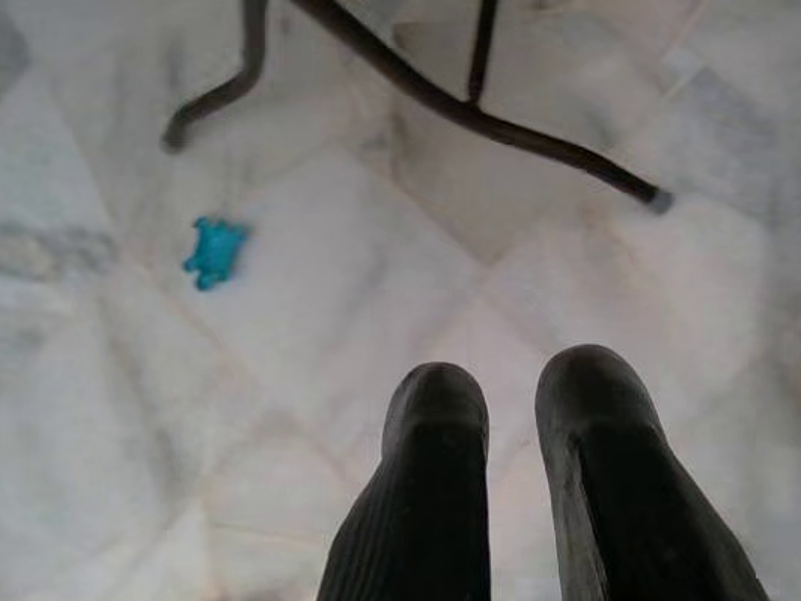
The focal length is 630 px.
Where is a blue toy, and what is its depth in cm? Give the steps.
Pixel: (220, 240)
Edge pixels: (206, 290), (223, 221)
Span in pixels = √((223 - 206)² + (290 - 221)²) = 71 px
True span ≈ 9.1 cm
Depth = focal length × true span / span in pixels = 630 × 9.1 / 71 = 80.7 cm
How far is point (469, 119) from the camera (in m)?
0.576
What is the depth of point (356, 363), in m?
0.745
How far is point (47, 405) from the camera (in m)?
0.852
